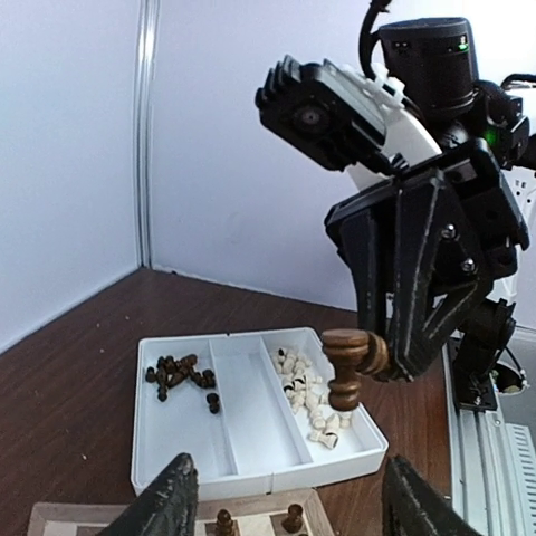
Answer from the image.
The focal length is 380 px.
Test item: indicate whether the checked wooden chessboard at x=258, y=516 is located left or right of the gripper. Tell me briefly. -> Left for the checked wooden chessboard.
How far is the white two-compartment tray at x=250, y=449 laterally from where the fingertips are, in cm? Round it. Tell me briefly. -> About 5 cm to the left, I think.
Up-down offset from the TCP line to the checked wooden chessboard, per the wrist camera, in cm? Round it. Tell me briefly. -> Estimate: 24 cm down.
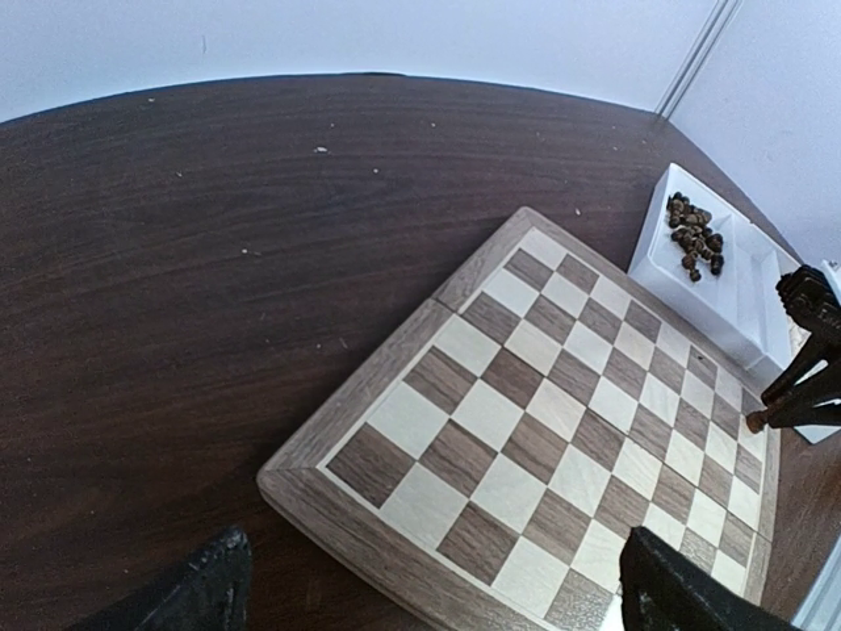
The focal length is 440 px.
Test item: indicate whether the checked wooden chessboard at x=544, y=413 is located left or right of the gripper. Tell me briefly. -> Right for the checked wooden chessboard.
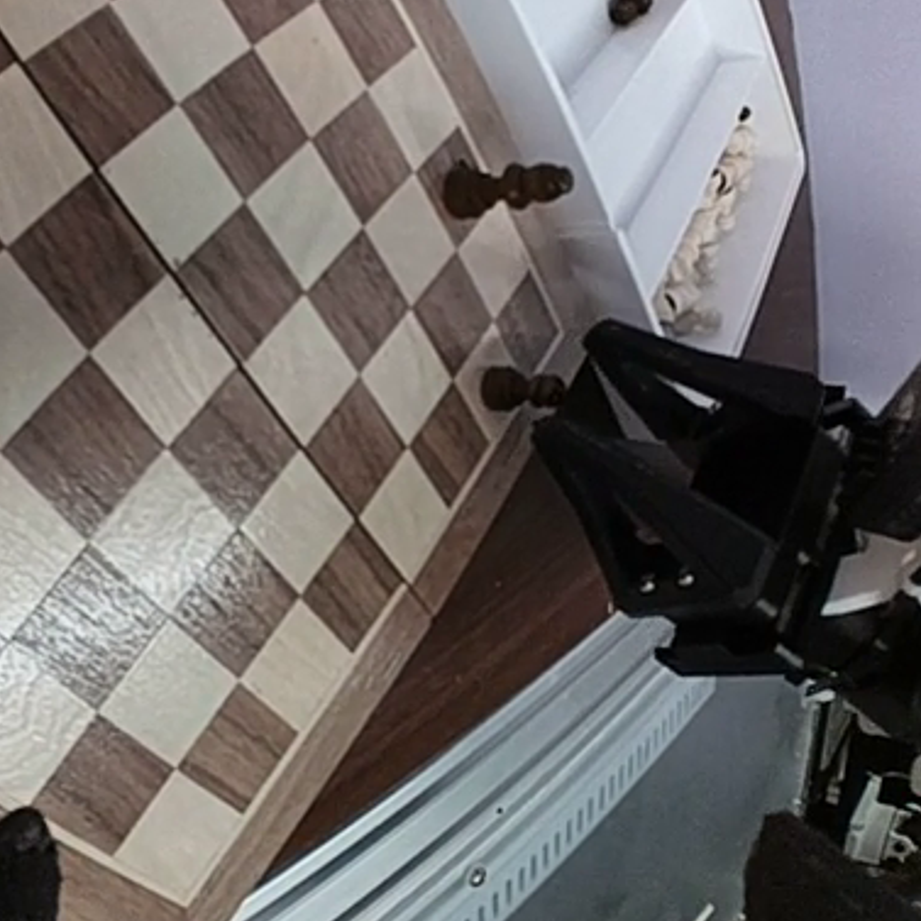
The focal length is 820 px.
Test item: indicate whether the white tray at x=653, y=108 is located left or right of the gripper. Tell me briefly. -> Right for the white tray.
